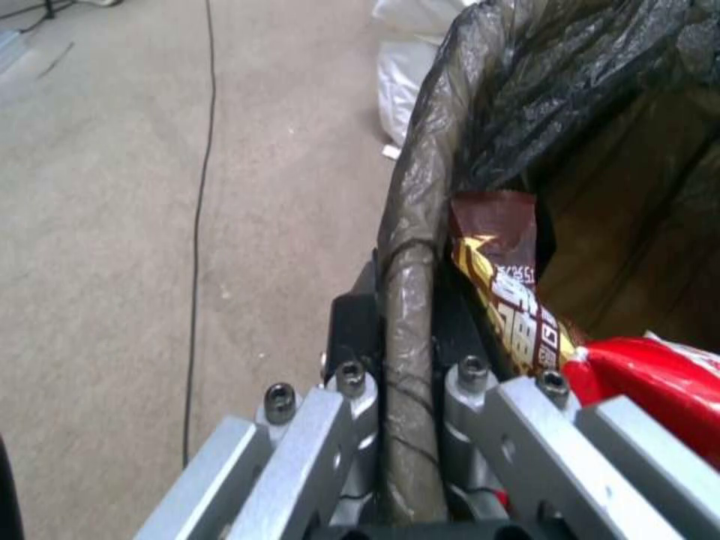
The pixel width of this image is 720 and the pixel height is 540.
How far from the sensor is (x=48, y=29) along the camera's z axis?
4.123 feet

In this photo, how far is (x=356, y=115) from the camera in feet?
3.37

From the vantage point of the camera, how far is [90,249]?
0.71 meters

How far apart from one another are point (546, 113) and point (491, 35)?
0.171 feet

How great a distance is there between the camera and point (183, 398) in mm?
556

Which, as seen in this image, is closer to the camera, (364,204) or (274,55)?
(364,204)

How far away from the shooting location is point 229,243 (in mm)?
737

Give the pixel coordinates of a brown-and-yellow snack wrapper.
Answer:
(510, 300)

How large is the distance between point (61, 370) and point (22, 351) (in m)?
0.08

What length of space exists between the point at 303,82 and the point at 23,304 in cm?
79.7

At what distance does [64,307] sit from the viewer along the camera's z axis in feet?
2.08

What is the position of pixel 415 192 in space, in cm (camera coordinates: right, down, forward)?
(2.0, -2.1, 12.9)

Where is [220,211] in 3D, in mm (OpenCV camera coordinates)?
(-298, -101, 787)

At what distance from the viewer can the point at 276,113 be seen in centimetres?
101.4

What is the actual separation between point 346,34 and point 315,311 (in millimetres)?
981

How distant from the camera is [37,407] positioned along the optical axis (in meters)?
0.54

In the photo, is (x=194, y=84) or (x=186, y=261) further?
(x=194, y=84)

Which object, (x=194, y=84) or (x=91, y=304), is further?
(x=194, y=84)
